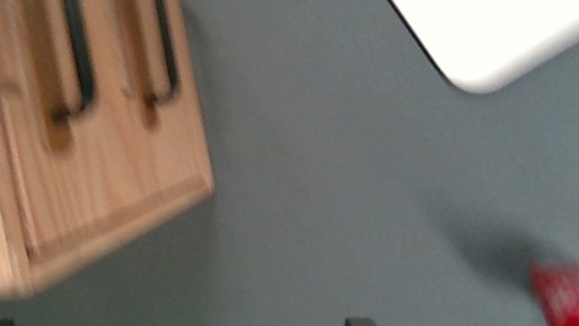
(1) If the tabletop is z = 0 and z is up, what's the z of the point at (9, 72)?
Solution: 31.2 cm
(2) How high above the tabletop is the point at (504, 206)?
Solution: 0.0 cm
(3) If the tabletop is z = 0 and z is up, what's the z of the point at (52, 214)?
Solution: 29.9 cm
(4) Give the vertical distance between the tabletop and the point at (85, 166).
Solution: 25.4 cm
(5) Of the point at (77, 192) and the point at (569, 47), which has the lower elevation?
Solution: the point at (569, 47)
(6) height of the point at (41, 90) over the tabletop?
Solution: 28.7 cm
